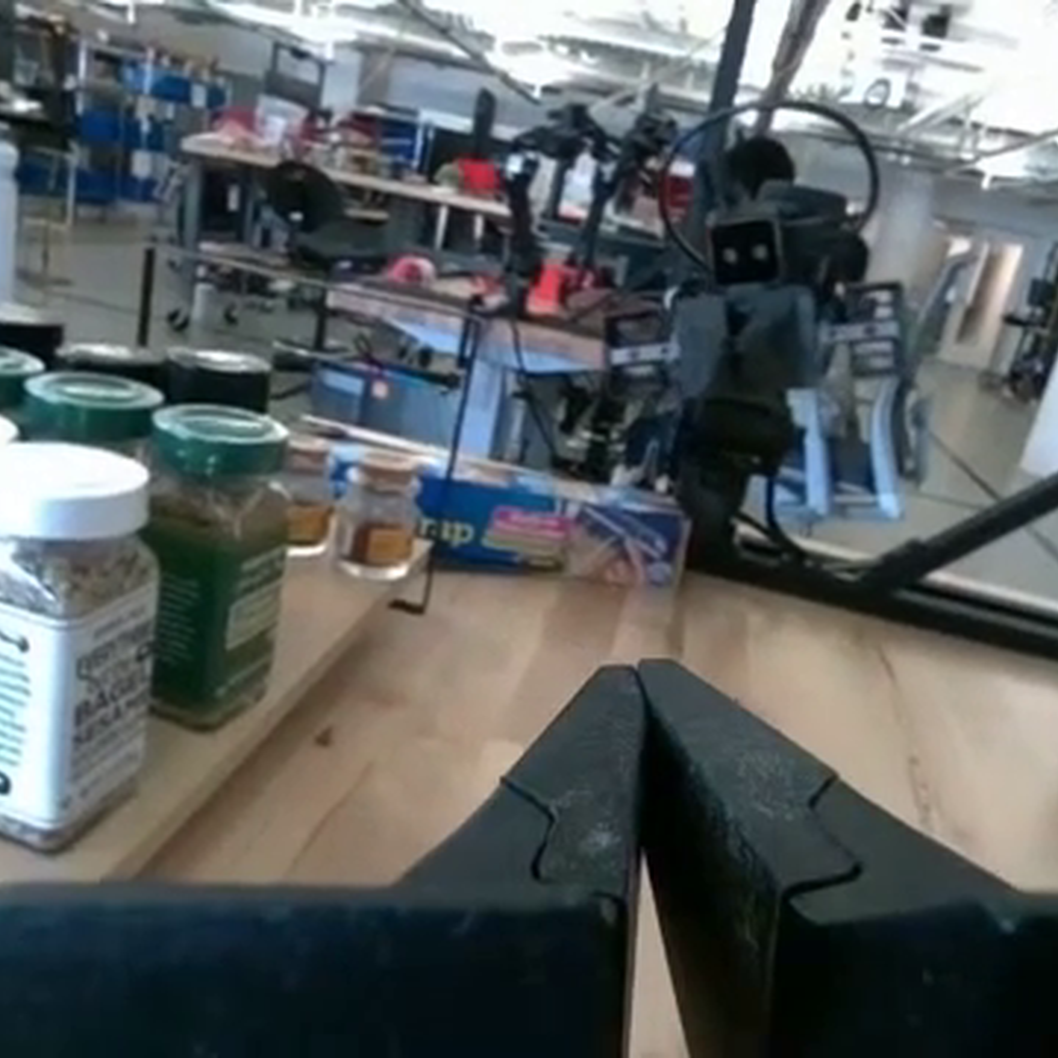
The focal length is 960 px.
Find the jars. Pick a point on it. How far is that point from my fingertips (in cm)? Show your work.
Where the fingertips would meet: pixel (641, 702), depth ≈ 11.0 cm
Jars: pixel (48, 636), depth ≈ 21.6 cm
Forward = object depth - fingertip depth = 21.6 - 11.0 = 10.6 cm
Right of the fingertips ≈ -12.5 cm
Down from the fingertips ≈ 0.4 cm
Straight-line distance = √(forward² + right² + down²) = √(10.6² + (-12.5)² + 0.4²) = 16.4 cm
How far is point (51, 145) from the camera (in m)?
3.772
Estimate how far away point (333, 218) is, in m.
3.653
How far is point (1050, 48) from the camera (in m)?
3.671
